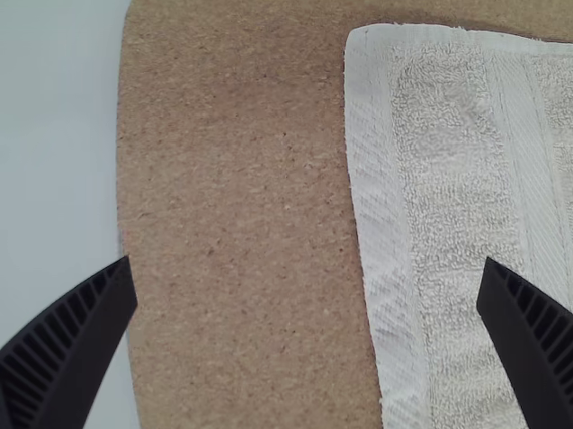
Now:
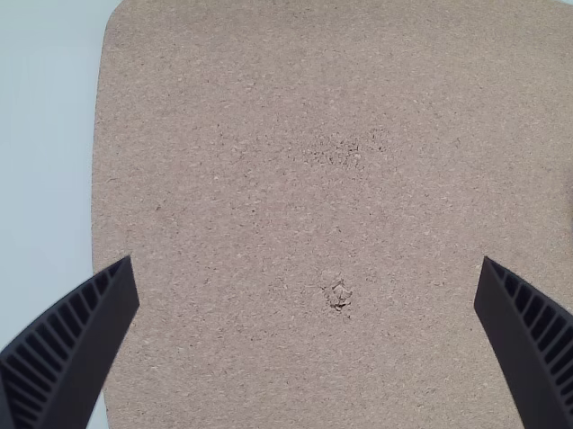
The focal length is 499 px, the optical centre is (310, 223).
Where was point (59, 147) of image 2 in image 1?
[72, 175]
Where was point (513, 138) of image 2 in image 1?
out of view
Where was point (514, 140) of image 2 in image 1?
out of view
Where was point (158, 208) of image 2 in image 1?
[211, 251]
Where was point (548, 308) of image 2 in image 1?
on the gripper
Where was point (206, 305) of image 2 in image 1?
[284, 376]
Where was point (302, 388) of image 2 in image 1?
out of view
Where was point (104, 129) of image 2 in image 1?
[130, 148]
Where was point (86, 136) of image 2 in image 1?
[106, 158]
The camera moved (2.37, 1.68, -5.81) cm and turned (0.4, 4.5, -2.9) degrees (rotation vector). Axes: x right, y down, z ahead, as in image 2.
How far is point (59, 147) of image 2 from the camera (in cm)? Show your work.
In image 1: (72, 175)
Lens distortion: too large to triangulate
Depth ≈ 23.1 cm
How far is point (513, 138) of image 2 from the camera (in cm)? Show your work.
In image 1: out of view, so can't triangulate
Depth ≈ 25.8 cm
